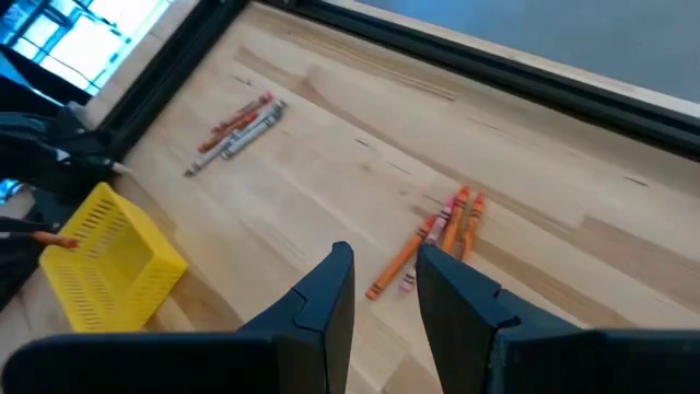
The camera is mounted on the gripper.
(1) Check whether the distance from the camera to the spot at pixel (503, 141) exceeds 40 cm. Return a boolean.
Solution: False
